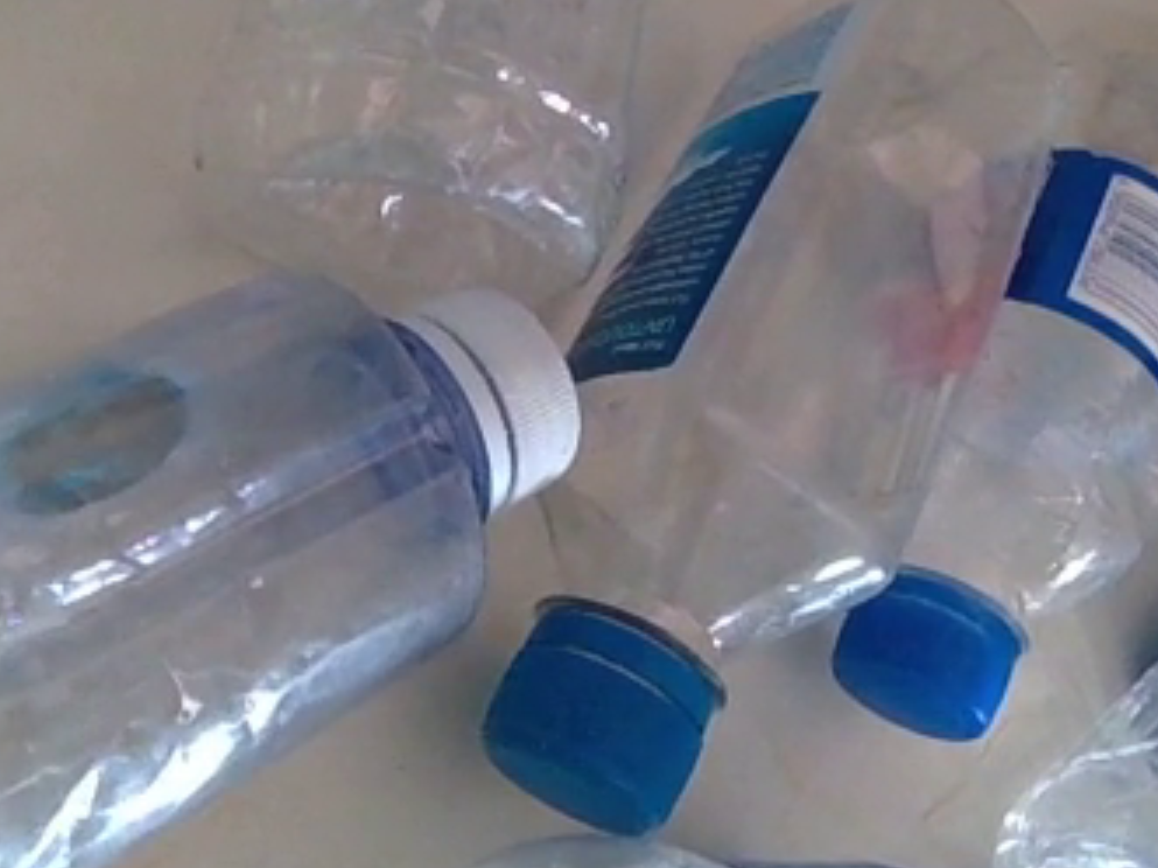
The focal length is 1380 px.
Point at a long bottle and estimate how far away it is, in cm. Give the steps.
Position in the image: (778, 341)
Opposite edges: (589, 321), (932, 453)
Size in pixels = √((932 − 589)² + (453 − 321)²) = 368 px
Real size ≈ 5.8 cm
Depth = focal length × real size / size in pixels = 1380 × 5.8 / 368 = 21.8 cm
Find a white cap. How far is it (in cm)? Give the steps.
Position in the image: (505, 362)
Opposite edges: (460, 291), (550, 481)
Size in pixels = √((550 − 460)² + (481 − 291)²) = 210 px
Real size ≈ 2.9 cm
Depth = focal length × real size / size in pixels = 1380 × 2.9 / 210 = 19.1 cm
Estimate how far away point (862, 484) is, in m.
0.21
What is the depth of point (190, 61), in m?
0.21
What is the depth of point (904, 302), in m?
0.22
